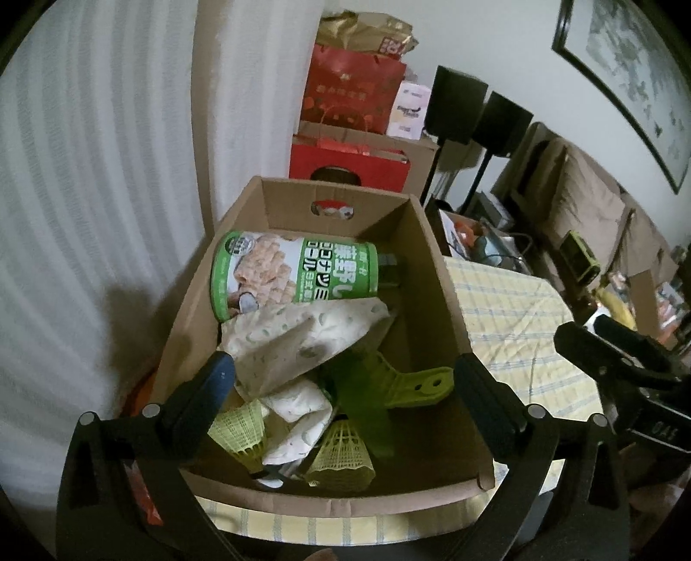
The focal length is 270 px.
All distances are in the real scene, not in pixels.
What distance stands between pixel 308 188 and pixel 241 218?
0.108 m

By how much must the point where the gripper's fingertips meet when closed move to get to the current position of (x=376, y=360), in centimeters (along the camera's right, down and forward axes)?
(3.3, 3.4, 10.1)

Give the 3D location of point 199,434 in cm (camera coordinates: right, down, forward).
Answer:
(-4.7, 5.0, 6.9)

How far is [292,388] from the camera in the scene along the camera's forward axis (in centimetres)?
18.2

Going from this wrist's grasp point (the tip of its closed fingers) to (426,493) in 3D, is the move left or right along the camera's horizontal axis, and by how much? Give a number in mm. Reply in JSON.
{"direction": "right", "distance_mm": 51}

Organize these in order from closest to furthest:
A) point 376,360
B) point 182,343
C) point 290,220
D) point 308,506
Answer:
point 308,506, point 182,343, point 376,360, point 290,220

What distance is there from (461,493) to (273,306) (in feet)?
0.615

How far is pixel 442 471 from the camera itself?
15.5 cm

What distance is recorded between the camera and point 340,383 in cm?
20.8

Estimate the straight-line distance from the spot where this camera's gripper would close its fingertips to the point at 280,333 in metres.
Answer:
0.066

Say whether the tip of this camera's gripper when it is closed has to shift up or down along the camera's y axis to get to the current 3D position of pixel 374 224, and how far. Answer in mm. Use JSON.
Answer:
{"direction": "up", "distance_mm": 119}

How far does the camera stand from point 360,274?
20.5 centimetres

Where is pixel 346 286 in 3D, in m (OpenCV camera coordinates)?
(0.005, 0.001, 0.201)

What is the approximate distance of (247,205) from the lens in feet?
0.893

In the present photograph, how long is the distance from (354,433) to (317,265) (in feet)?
0.443

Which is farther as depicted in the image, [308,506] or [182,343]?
[182,343]

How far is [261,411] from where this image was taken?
182 mm

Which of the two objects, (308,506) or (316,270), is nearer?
(308,506)

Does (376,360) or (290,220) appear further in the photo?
(290,220)

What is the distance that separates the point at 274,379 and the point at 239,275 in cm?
8.6

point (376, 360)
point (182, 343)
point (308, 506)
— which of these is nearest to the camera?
point (308, 506)

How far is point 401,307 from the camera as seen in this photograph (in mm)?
306

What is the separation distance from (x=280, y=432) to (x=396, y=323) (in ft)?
0.571

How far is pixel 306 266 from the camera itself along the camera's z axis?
8.08 inches

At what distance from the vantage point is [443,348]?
20.4cm

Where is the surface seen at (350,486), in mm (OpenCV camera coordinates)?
(7, 140, 144)
